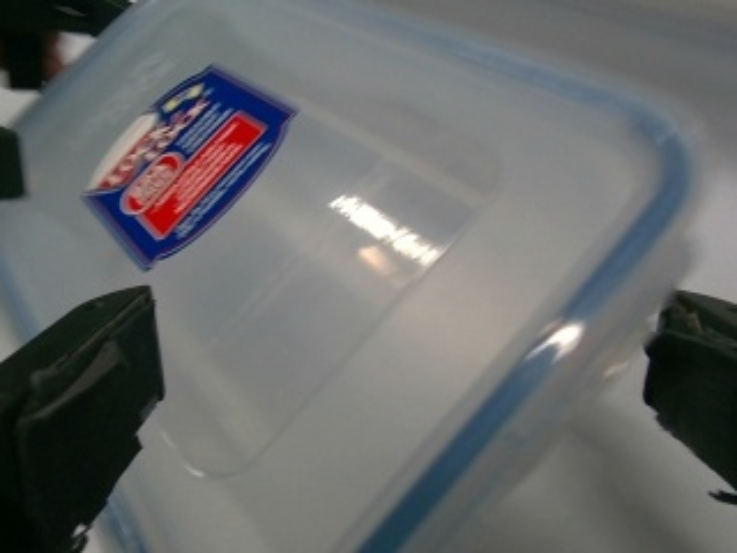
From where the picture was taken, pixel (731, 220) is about 5.6 inches away.
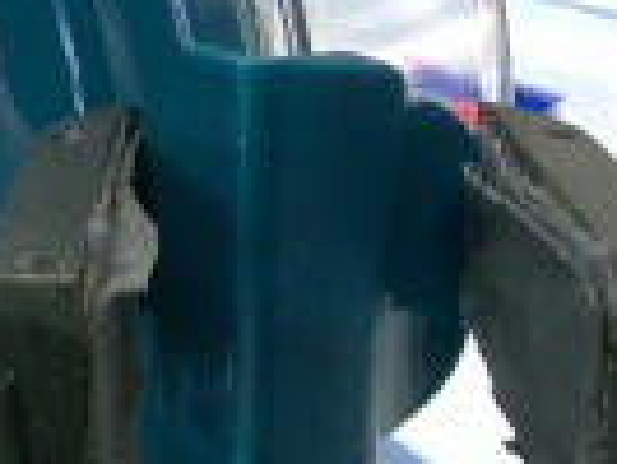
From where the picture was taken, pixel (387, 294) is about 3.8 inches away.
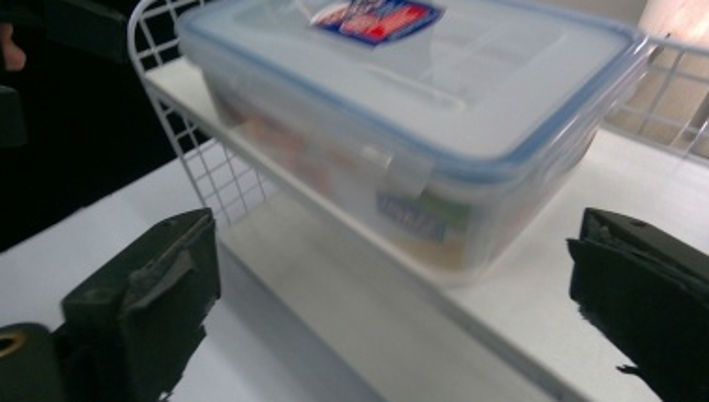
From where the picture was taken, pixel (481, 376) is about 12.5 inches away.
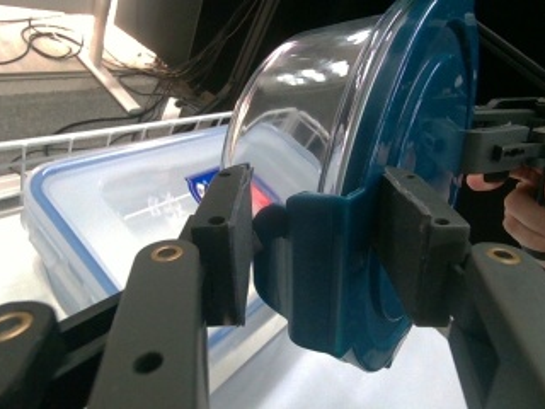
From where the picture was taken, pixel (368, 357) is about 5.7 inches away.
